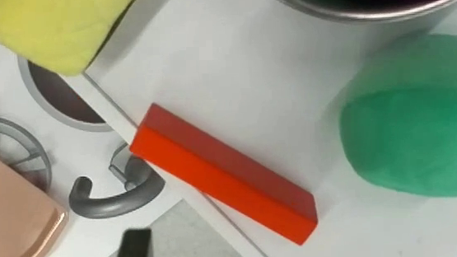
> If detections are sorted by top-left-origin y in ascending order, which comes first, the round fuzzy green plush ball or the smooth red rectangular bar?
the round fuzzy green plush ball
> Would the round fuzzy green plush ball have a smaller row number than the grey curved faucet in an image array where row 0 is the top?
yes
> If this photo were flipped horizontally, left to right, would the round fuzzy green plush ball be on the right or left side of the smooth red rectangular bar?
left
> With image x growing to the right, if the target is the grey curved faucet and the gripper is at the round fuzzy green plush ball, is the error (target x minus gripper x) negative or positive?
negative
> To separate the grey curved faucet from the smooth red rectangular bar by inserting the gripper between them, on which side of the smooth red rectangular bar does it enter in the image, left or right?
left
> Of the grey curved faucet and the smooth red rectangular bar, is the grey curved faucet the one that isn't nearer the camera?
yes
